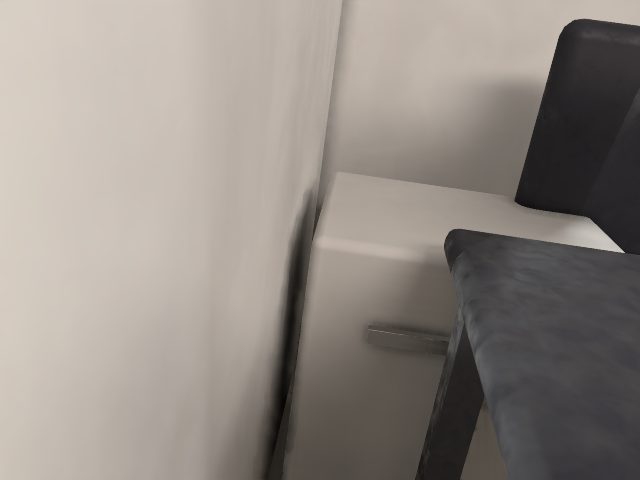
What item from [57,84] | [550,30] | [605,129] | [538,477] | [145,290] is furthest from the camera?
[550,30]

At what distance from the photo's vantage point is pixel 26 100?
154 mm

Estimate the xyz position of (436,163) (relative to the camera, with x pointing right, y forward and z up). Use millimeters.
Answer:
(328, 1574, 216)

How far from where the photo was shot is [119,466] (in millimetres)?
275

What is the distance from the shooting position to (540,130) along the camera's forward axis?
1.200m

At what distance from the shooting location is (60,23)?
16.5 cm

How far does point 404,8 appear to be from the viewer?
4.692 feet

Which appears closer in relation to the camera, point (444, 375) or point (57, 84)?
point (57, 84)

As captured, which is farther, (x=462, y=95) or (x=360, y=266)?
(x=462, y=95)

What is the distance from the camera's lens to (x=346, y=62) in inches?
58.80

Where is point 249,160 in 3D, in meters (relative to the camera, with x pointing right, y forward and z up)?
(-0.062, 0.494, 0.070)

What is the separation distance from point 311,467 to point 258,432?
0.819 ft

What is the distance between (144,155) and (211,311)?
0.207 metres

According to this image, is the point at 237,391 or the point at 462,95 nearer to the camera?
the point at 237,391

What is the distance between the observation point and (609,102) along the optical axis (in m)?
1.149

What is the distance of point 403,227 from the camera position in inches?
40.95

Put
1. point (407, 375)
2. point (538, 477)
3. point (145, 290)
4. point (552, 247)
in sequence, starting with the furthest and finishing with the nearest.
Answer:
1. point (407, 375)
2. point (552, 247)
3. point (538, 477)
4. point (145, 290)

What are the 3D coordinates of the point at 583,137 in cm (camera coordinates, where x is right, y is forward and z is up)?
(55.7, 118.1, 21.7)

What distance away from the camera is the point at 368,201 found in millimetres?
1156

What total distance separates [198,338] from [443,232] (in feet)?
2.361

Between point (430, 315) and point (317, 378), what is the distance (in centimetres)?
24.7

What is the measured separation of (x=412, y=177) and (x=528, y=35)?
0.468m

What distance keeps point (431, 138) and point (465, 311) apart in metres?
0.963
